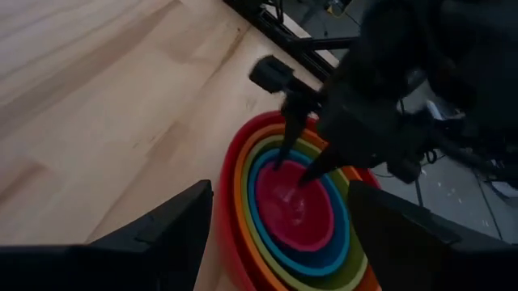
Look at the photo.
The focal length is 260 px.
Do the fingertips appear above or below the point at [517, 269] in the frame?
Above.
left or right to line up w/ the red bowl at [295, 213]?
Right.
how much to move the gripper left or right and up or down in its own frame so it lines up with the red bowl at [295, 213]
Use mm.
35mm right, 143mm down.
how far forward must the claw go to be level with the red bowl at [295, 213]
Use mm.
196mm.
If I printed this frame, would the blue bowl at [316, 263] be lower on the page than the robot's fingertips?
Yes.
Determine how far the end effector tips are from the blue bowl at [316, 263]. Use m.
0.213m.
